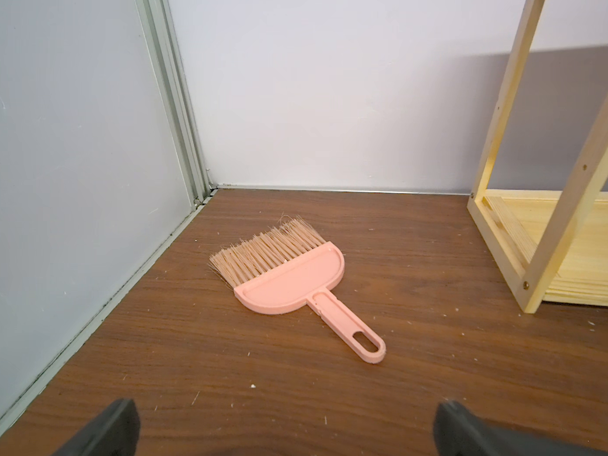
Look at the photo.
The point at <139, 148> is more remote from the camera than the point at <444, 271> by eight centimetres.
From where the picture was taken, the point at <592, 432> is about nineteen centimetres away.
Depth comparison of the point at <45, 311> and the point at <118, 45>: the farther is the point at <118, 45>.
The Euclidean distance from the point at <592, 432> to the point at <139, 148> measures fifty centimetres.
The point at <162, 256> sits thirty-five centimetres from the camera.
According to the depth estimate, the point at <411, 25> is thirty-nine centimetres from the camera.
